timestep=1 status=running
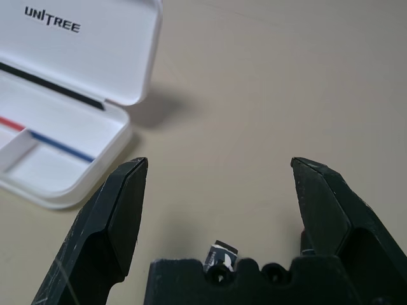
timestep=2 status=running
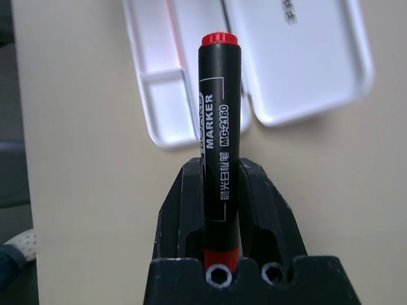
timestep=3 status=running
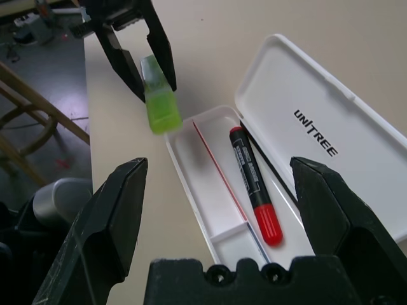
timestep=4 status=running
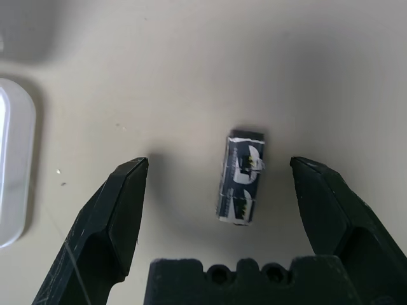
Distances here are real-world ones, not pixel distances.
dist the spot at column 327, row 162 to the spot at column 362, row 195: 25 millimeters.
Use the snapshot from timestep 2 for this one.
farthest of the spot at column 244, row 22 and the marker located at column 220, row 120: The spot at column 244, row 22.
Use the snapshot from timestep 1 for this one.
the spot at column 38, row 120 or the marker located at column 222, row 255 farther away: The spot at column 38, row 120.
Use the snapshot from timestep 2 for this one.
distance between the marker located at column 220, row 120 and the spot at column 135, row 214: 136 millimeters.
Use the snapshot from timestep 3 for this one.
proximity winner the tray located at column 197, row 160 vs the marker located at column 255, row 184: The marker.
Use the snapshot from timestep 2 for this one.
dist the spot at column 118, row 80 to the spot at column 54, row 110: 60 millimeters.
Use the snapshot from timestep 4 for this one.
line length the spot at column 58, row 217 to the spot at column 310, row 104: 139 millimeters.
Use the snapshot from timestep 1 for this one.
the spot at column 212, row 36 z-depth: 350 millimeters.
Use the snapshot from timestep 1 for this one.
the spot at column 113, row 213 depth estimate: 83 millimeters.
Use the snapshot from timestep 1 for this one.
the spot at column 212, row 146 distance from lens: 207 millimeters.
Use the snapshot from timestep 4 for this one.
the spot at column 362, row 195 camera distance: 124 millimeters.
